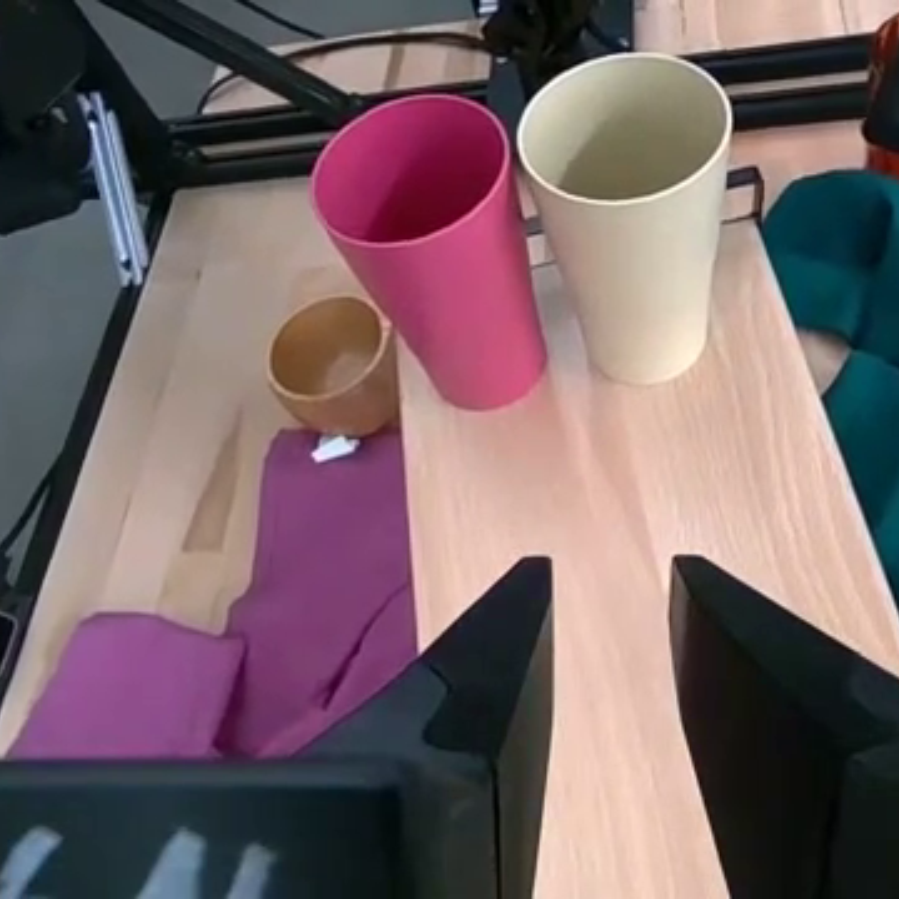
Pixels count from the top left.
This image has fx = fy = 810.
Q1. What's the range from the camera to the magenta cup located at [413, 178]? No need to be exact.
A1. 339 millimetres

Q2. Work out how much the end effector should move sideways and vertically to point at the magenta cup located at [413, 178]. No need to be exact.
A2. Left by 66 millimetres, up by 43 millimetres

